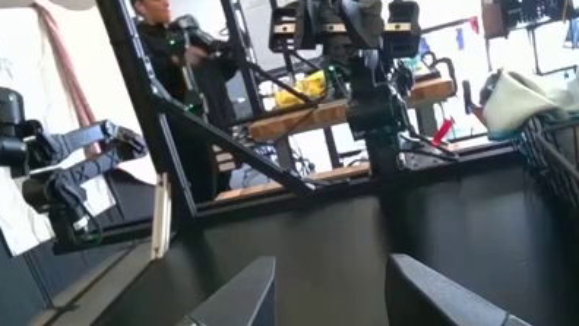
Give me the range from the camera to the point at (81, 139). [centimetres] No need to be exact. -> 102 cm
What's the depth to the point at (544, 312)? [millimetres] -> 360 mm
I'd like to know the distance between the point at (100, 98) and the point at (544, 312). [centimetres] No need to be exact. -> 330 cm
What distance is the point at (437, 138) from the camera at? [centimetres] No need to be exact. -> 82 cm
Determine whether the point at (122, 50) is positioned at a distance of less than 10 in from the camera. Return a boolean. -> False
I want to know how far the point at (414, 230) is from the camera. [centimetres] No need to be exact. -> 58 cm
